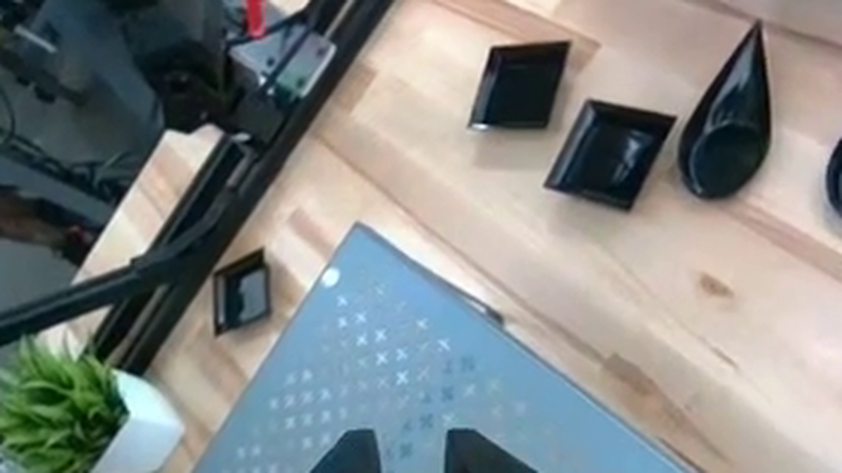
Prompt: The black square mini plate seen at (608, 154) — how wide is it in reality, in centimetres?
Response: 5.6 centimetres

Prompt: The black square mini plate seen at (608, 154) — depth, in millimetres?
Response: 472 millimetres

